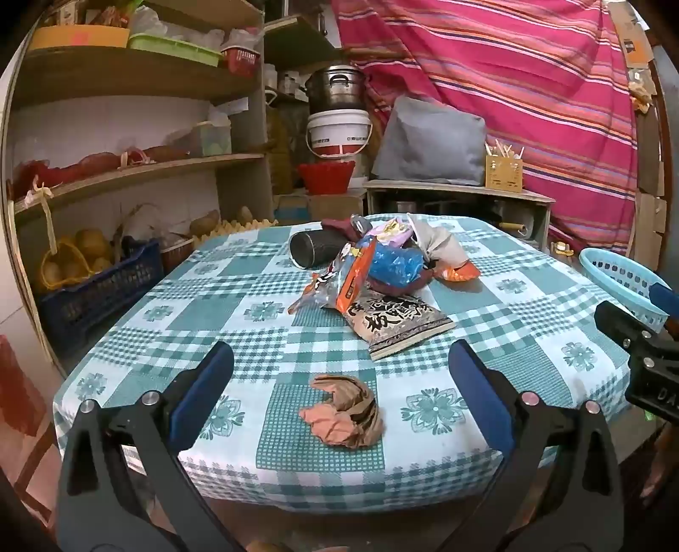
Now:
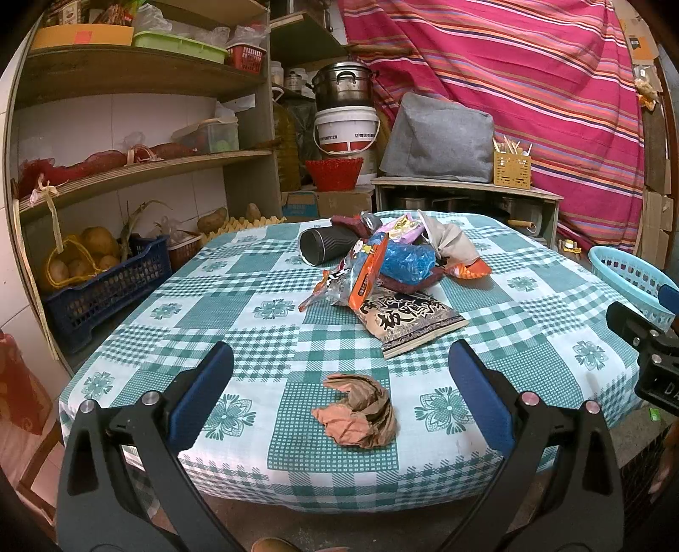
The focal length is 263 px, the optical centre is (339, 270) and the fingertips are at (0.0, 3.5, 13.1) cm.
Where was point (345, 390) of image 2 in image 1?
[331, 391]
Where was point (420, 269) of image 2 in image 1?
[407, 272]
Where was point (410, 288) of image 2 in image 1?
[398, 291]
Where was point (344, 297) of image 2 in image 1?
[332, 300]
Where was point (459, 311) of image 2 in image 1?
[447, 314]
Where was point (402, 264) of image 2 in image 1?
[390, 267]
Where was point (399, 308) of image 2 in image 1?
[386, 310]
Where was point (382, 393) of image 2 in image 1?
[367, 394]
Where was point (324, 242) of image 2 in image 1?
[314, 245]
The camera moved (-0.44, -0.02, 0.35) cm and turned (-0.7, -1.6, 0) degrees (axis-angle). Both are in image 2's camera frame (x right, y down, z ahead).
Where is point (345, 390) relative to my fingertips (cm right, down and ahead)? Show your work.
In image 1: (331, 391)
Lens distortion: small
Without the rotation = (331, 391) rotated by (0.7, 1.6, 0) degrees = (338, 387)
Parallax in x = 338 − 345 = -7 px, too small to triangulate
Estimated depth ≈ 14.2 cm
Right of the camera ≈ 0.4 cm
Down from the camera ≈ 7.0 cm
From the fingertips = (right, down, depth) − fingertips = (0.4, 7.0, 14.2) − (0.0, 3.5, 13.1) = (0.4, 3.5, 1.1) cm
If I closed now, would that point be between the fingertips? no
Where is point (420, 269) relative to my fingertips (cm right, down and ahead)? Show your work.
In image 1: (407, 272)
Lens distortion: small
Without the rotation = (407, 272) rotated by (0.7, 1.6, 0) degrees = (415, 269)
Parallax in x = 415 − 420 = -5 px, too small to triangulate
Estimated depth ≈ 25.9 cm
Right of the camera ≈ 8.3 cm
Down from the camera ≈ 0.0 cm
From the fingertips = (right, down, depth) − fingertips = (8.3, 0.0, 25.9) − (0.0, 3.5, 13.1) = (8.3, -3.5, 12.8) cm
If I closed now, would that point be between the fingertips? no
